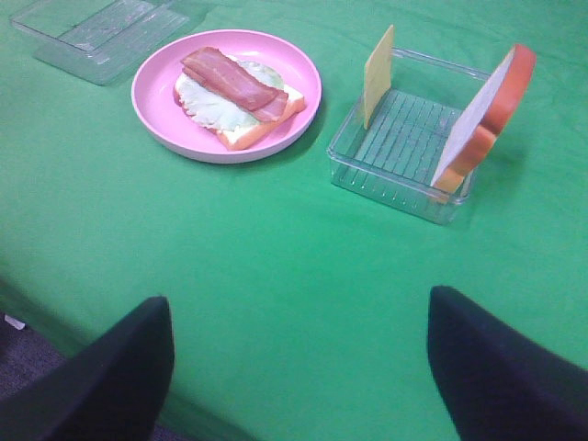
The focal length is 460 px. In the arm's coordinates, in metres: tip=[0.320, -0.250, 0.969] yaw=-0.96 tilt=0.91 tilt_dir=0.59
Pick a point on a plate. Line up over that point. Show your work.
Plate: at (156, 102)
Spot straight below the gripper: (278, 424)
Error right in the image ~ -0.139 m
Error up in the image ~ 0.328 m
Image right, in the arm's axes = (cos(yaw), sin(yaw)) = (cos(-0.96), sin(-0.96)) = (0.574, -0.819)
Image up, in the arm's axes = (-sin(yaw), cos(yaw)) = (0.819, 0.574)
Move = error right * image right + error up * image up = -0.139 * (0.574, -0.819) + 0.328 * (0.819, 0.574) = (0.189, 0.302) m
Goal = tip + move = (0.320, -0.250) + (0.189, 0.302) = (0.509, 0.052) m
Length of the move = sqrt(0.189**2 + 0.302**2) = 0.356 m
Lined up to begin with (within 0.02 m)? 0.356 >= 0.02, so no
